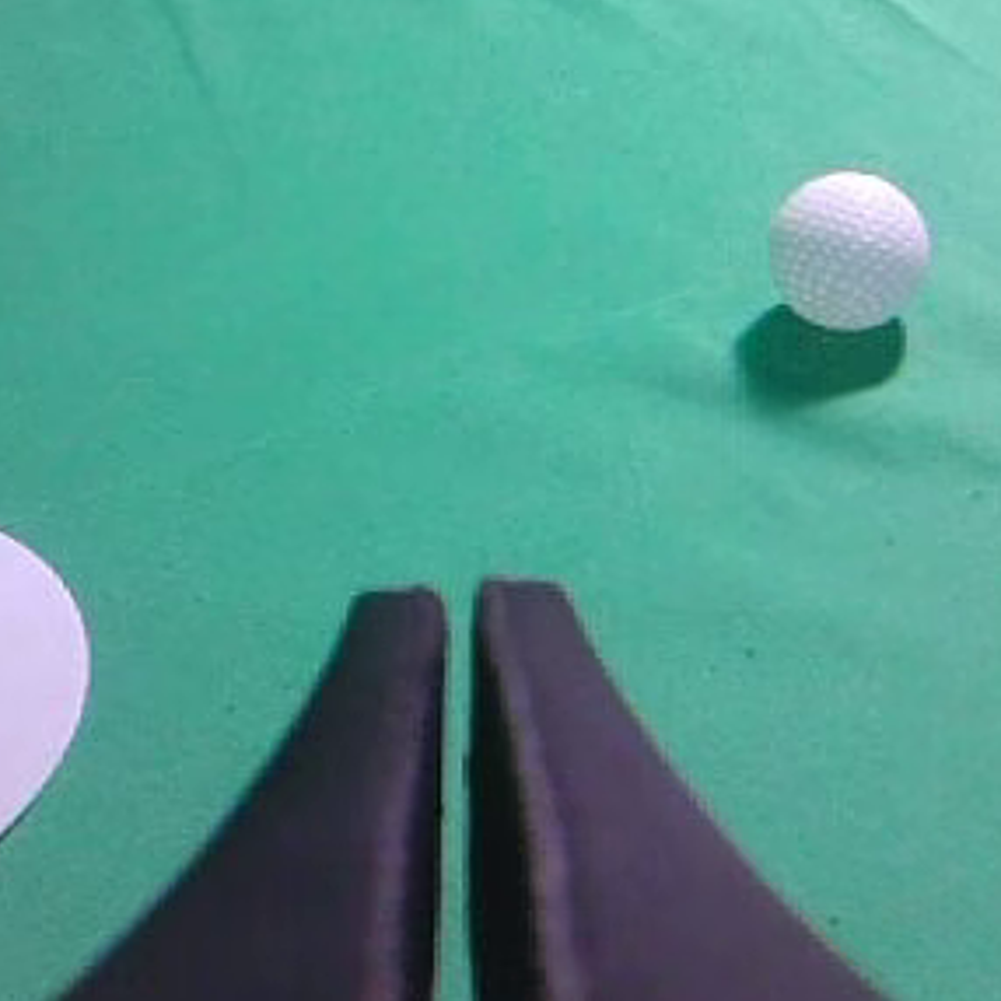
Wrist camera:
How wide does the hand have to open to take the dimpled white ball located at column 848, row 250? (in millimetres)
38
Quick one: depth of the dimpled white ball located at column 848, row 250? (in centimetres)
42.1
